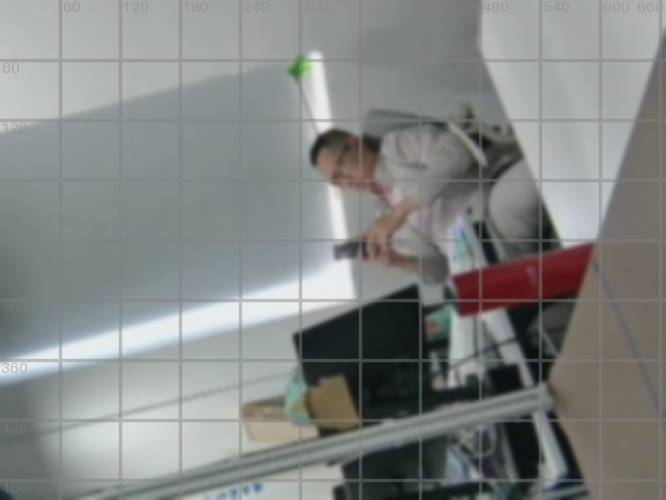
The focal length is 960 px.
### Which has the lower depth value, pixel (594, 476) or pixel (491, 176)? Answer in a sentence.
From the camera's viewpoint, the closer of pixel (594, 476) and pixel (491, 176) is pixel (594, 476).

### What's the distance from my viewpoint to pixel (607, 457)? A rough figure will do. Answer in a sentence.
Relative to the camera, pixel (607, 457) sits at a depth of 128 cm.

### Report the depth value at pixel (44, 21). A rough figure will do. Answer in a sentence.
The distance from the camera to pixel (44, 21) is 309 cm.

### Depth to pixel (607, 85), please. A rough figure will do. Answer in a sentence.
Relative to the camera, pixel (607, 85) sits at a depth of 127 cm.

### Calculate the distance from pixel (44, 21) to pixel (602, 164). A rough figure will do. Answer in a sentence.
The segment joining pixel (44, 21) and pixel (602, 164) has a length of 226 cm.

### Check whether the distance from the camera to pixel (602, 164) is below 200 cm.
yes

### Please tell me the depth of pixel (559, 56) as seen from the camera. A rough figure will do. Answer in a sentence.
Seen from the camera, pixel (559, 56) lies at a depth of 142 cm.

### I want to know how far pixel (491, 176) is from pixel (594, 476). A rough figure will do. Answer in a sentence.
distance from pixel (491, 176) to pixel (594, 476) is roughly 160 cm

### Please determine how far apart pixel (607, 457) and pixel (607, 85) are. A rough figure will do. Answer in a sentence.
Going straight from pixel (607, 457) to pixel (607, 85) covers 49 cm.

